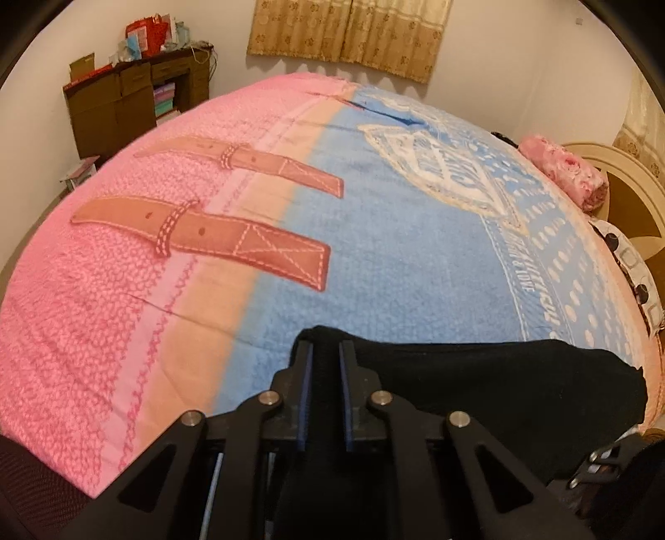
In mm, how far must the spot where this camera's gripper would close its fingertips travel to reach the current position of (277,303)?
53

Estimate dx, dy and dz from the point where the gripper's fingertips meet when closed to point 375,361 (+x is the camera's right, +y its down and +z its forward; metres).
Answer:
(0.030, 0.010, 0.009)

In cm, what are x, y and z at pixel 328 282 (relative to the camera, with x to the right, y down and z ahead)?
(0.3, -0.1, 18.7)

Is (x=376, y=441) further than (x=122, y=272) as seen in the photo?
No

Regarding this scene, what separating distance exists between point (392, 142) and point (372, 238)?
11.25 inches

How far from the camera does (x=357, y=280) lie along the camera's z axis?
0.638ft

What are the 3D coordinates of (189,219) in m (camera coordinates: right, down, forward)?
(-0.110, -0.052, 0.182)

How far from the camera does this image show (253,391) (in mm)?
135

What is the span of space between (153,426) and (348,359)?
12.1 cm

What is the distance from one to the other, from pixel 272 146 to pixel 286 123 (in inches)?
3.25

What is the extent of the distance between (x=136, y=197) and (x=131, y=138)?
1506mm

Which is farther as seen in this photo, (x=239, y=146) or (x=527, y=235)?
(x=527, y=235)

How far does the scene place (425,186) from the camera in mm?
324

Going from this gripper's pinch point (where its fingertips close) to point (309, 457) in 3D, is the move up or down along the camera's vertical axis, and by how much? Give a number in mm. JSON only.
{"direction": "down", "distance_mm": 44}

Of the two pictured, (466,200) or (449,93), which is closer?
(466,200)

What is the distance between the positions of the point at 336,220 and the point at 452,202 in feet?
0.650

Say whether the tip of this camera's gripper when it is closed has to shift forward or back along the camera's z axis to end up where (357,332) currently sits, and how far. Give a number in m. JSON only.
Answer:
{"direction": "forward", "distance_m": 0.039}

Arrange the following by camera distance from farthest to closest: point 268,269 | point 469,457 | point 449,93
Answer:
point 449,93 → point 268,269 → point 469,457

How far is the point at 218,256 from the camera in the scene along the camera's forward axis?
0.173 meters

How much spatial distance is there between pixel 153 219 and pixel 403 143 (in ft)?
1.429

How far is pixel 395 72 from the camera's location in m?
1.428

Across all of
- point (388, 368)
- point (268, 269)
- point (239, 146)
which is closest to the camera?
point (388, 368)

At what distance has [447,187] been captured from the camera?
34.0cm

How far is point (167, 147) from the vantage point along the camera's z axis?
0.227m

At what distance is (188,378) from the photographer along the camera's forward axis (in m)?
0.127

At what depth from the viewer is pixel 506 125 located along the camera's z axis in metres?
1.537

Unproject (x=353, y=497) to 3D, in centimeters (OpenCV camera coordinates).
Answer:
(1.4, 10.5, 9.1)
